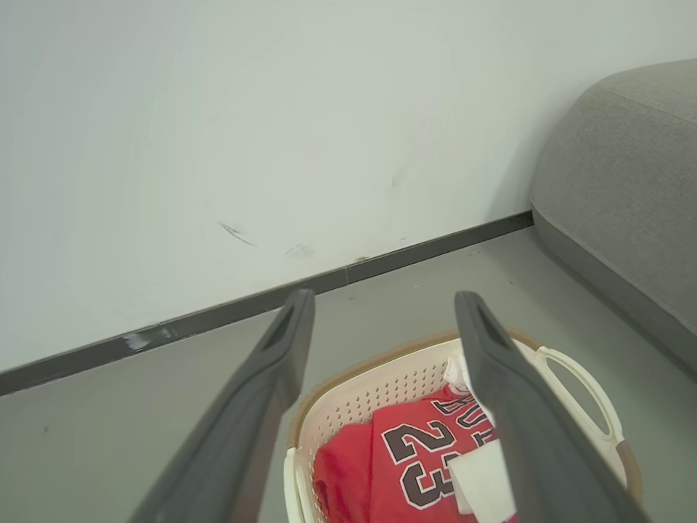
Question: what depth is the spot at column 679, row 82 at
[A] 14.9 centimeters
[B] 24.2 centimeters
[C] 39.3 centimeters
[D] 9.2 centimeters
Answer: C

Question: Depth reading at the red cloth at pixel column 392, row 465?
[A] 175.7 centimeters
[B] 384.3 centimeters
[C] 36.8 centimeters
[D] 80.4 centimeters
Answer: C

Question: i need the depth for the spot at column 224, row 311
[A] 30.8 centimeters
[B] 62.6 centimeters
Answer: B

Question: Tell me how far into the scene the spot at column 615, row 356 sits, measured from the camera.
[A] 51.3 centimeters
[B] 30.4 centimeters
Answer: A

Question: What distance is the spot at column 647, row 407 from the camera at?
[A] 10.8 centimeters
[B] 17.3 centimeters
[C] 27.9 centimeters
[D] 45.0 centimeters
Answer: D

